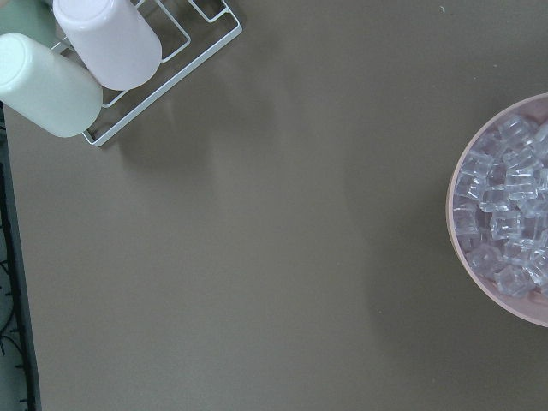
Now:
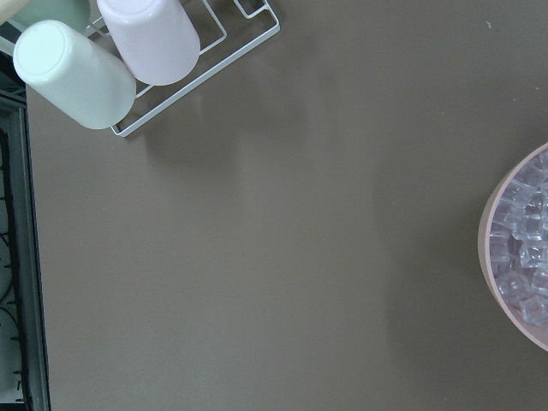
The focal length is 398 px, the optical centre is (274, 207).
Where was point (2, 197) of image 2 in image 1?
[1, 225]
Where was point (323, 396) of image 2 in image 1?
[311, 388]
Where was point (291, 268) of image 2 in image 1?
[270, 261]
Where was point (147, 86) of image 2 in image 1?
[117, 93]
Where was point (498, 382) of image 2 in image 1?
[485, 360]
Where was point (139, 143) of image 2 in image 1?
[115, 151]
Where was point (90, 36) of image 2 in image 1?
[62, 52]
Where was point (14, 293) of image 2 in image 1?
[17, 320]
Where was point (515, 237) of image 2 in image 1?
[484, 210]
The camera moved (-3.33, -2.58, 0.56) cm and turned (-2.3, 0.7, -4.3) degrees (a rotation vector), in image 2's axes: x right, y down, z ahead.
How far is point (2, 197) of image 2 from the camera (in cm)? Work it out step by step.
Match in image 1: (1, 225)
Lens distortion: small
Without the rotation = (1, 225) rotated by (2.3, -0.7, 4.3) degrees = (-6, 188)
Disparity in y = 188 - 197 = -9 px, too small to triangulate
Estimated depth ≈ 125.7 cm
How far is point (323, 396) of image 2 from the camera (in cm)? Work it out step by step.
Match in image 1: (311, 388)
Lens distortion: small
Without the rotation = (311, 388) rotated by (2.3, -0.7, 4.3) degrees = (293, 371)
Disparity in x = 293 - 323 = -30 px
Pixels from centre = 293 - 274 = 19 px
Depth = (focal length × move right - pixels from centre × move ahead) / disparity = (398 × (-3.33) - 19 × 0.56) / (-30) = (-1325.34 - 10.64) / (-30) = -1335.98 / (-30) = 44.5 cm
